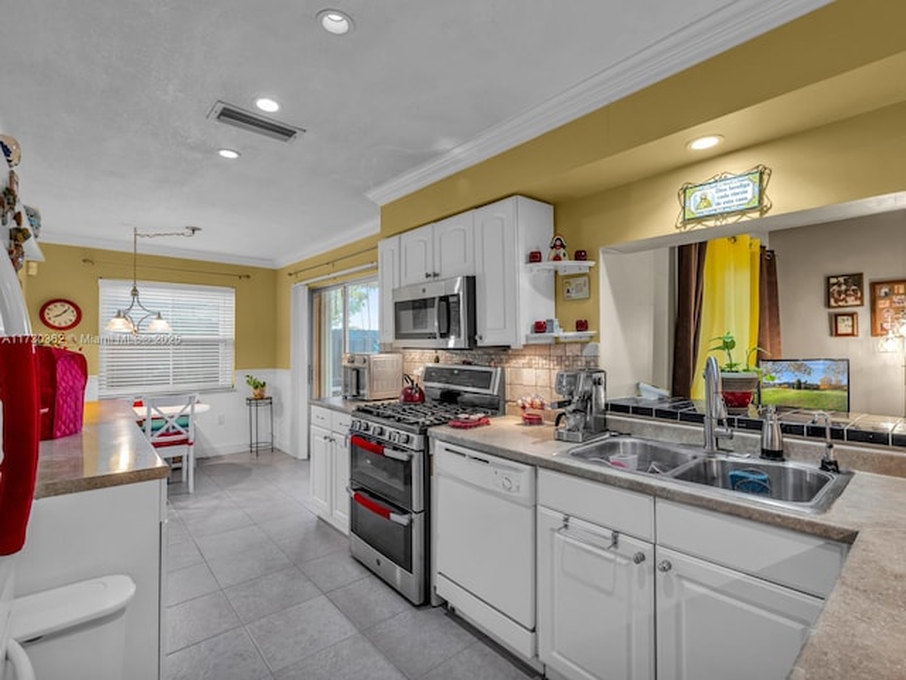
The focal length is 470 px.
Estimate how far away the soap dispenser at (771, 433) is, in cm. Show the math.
Endpoints: (769, 405), (772, 460)
Physical size: about 21.4 cm
Size in pixels = sqrt((772 - 769)^2 + (460 - 405)^2) = 55 px
Depth = focal length * physical size / size in pixels = 470 * 21.4 / 55 = 182.9 cm
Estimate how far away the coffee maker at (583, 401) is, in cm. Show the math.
Endpoints: (579, 369), (579, 442)
Physical size: about 35.8 cm
Size in pixels = 442 - 369 = 73 px
Depth = focal length * physical size / size in pixels = 470 * 35.8 / 73 = 230.5 cm
